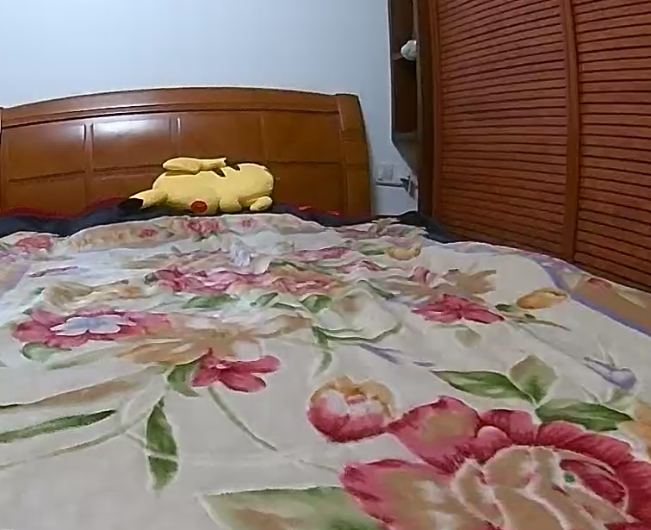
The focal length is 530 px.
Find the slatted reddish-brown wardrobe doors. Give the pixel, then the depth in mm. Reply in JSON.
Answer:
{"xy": [623, 81], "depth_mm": 987}

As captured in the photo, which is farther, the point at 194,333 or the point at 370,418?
the point at 194,333

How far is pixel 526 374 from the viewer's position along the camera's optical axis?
53.1 cm

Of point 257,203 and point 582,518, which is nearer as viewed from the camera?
point 582,518

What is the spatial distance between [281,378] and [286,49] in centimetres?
174.6

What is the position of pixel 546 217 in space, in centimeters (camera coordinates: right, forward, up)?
(56.0, 127.3, 14.5)

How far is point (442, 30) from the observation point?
165.8 centimetres

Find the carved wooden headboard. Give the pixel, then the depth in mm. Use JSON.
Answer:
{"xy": [170, 146], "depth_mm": 1790}

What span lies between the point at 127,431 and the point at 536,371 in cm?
41.8

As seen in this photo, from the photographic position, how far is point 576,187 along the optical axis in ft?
3.828

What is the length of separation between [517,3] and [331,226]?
2.970 ft

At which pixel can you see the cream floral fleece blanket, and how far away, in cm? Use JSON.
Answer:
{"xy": [149, 426], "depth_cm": 38.5}

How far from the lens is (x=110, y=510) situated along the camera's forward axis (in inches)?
10.59

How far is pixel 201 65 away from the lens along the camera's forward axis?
1857 mm

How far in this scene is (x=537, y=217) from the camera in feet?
4.277

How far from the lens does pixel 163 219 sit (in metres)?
1.523

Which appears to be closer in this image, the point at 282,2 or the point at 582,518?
the point at 582,518

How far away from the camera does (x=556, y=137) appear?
121.4 centimetres

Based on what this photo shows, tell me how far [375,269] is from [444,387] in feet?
1.849

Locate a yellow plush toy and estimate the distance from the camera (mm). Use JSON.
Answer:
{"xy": [205, 183], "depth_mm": 1658}

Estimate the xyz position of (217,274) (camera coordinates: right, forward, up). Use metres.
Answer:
(-0.203, 0.998, -0.016)
